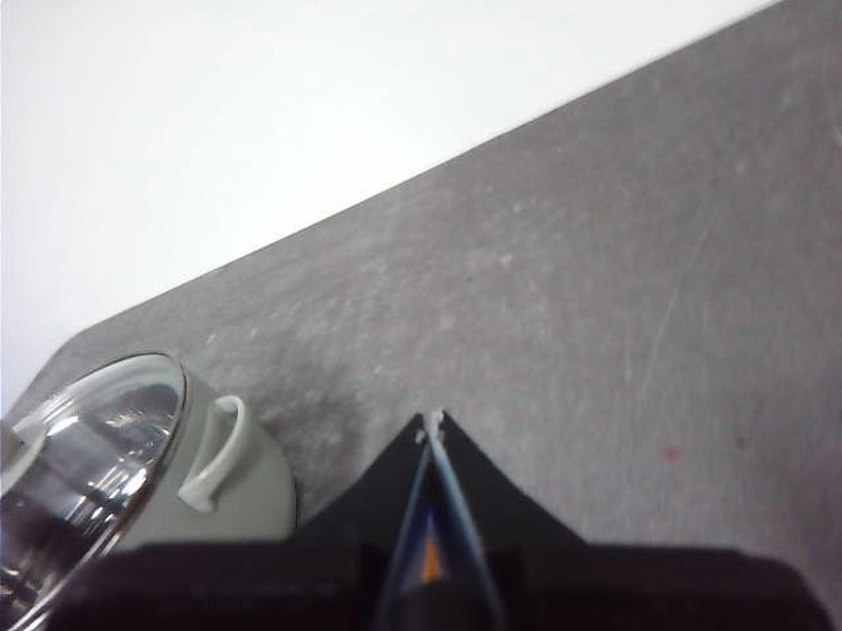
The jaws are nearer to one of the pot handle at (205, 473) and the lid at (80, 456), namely the pot handle.
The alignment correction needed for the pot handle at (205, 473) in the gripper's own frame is 12.8 cm to the left and 13.6 cm down.
